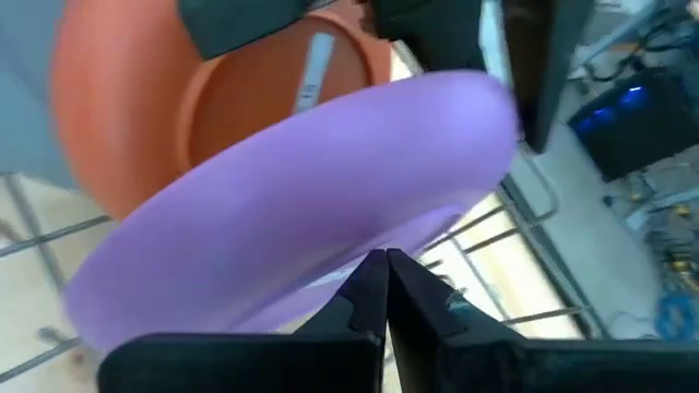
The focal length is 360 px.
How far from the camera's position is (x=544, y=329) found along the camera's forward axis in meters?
0.369

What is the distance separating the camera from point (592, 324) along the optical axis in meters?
0.388

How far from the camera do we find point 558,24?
117mm

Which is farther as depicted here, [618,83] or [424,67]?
[618,83]

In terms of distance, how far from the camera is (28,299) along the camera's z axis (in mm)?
210

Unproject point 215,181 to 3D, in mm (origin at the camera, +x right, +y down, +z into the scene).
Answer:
(-29, -3, 75)

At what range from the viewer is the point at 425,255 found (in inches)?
13.40

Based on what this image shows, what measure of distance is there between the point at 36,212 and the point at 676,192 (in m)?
2.902

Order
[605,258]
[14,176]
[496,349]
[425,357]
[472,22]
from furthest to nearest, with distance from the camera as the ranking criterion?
[605,258] → [14,176] → [472,22] → [425,357] → [496,349]

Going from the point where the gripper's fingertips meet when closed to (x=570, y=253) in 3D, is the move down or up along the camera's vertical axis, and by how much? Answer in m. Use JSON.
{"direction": "down", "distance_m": 0.260}

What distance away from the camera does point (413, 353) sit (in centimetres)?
7.5

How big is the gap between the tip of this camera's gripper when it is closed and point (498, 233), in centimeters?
33.1

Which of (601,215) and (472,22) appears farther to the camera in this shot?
(601,215)

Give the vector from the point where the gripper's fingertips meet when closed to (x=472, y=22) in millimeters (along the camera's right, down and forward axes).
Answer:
(31, -80, 13)

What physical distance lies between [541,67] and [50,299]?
0.288 metres

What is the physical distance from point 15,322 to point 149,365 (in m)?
0.249

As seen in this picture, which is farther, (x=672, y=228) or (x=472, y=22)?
(x=672, y=228)

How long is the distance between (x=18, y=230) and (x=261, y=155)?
24.1cm

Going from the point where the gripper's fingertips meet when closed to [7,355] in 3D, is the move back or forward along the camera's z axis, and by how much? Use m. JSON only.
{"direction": "forward", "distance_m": 0.088}

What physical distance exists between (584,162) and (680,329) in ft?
3.304

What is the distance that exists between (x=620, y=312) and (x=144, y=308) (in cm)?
221.2

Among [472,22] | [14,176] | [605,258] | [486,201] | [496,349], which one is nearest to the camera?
[496,349]

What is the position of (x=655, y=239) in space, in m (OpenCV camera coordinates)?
(1.831, 0.250, 2.104)

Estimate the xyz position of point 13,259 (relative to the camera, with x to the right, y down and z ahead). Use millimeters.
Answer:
(-207, 37, 214)

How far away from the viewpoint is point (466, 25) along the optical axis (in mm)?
122

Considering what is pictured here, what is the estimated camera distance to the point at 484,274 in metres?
0.367

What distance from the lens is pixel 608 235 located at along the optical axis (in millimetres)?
1956
